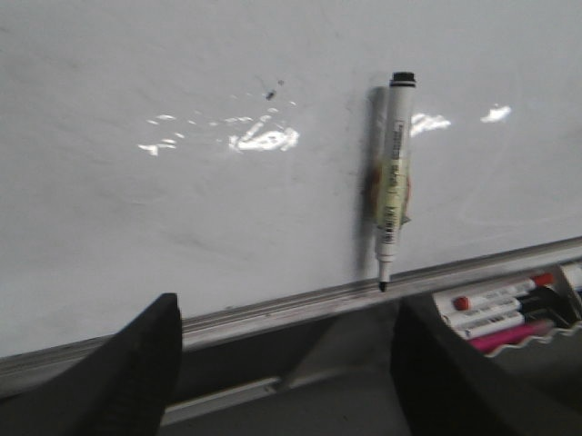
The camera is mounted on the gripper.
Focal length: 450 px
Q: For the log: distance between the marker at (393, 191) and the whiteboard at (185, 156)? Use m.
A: approx. 0.125 m
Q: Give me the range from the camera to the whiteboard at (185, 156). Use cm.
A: approx. 24.2 cm
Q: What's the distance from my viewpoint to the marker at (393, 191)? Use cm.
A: approx. 27.4 cm
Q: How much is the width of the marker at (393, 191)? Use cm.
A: approx. 1.6 cm
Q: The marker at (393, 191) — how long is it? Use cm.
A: approx. 13.7 cm
